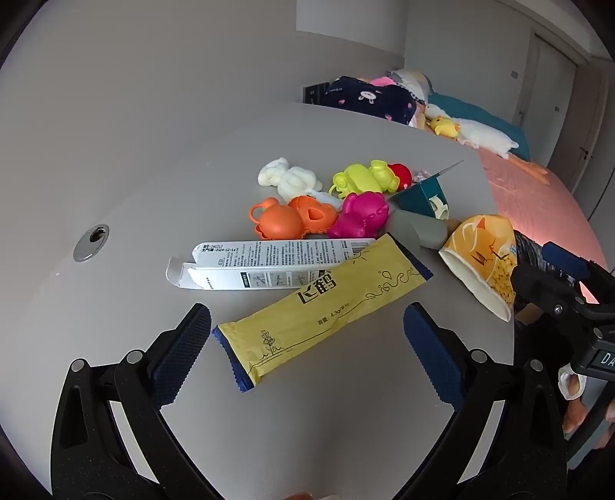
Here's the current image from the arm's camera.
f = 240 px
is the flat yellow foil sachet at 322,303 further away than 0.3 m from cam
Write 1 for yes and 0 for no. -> 0
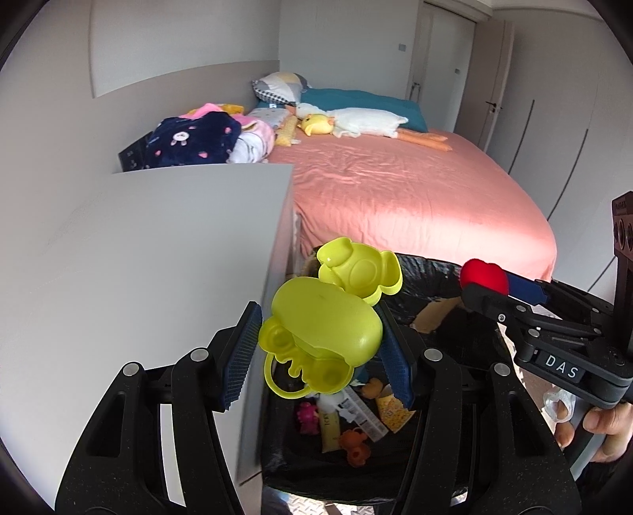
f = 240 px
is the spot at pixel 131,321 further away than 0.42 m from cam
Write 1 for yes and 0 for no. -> 0
